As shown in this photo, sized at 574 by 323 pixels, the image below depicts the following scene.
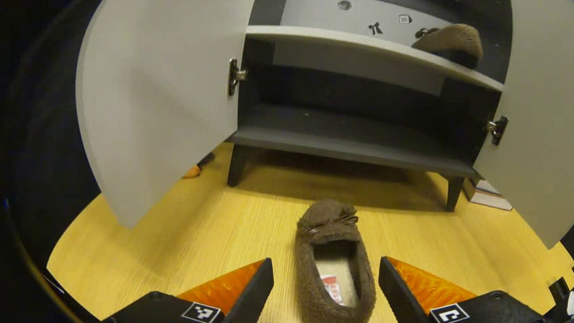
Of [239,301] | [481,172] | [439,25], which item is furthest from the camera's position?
[439,25]

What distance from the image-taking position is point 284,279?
0.250 metres

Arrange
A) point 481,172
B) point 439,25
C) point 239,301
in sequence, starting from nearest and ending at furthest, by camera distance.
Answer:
point 239,301, point 481,172, point 439,25

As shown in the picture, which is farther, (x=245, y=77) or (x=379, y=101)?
(x=379, y=101)

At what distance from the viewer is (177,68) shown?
17.5 cm

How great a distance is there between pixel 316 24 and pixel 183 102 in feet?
1.620

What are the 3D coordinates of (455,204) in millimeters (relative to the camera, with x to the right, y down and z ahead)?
(347, 103, 346)

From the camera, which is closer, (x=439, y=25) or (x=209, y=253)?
(x=209, y=253)

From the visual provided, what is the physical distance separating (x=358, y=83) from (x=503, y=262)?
0.590 meters

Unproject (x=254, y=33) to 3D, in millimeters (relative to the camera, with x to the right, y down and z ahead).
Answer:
(-64, -224, 284)

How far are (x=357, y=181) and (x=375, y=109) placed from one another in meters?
0.242

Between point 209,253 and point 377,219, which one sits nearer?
point 209,253

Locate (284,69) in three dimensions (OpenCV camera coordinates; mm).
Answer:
(-17, -279, 539)

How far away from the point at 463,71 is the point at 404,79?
0.893 feet

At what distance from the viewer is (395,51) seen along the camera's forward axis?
25.2 centimetres

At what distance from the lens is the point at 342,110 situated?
56.6 centimetres

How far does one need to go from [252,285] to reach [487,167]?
39.7 cm

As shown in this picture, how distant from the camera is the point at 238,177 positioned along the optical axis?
1.438 ft

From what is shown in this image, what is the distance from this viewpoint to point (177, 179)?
8.76 inches

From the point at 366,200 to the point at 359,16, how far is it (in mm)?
550

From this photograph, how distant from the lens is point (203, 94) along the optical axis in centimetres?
24.3

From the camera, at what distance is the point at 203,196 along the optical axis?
40.2cm

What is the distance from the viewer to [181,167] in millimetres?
230
